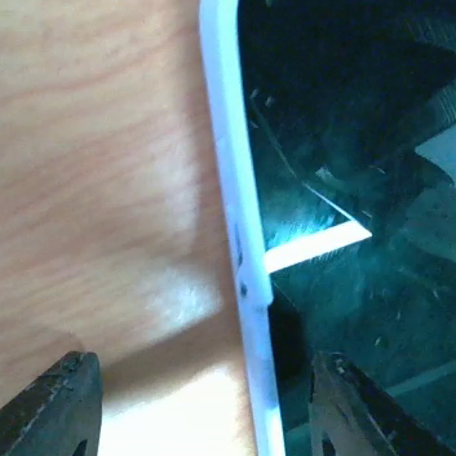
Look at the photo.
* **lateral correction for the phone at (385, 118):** 33 mm to the right
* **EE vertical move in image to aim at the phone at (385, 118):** up
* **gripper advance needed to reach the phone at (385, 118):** 21 mm
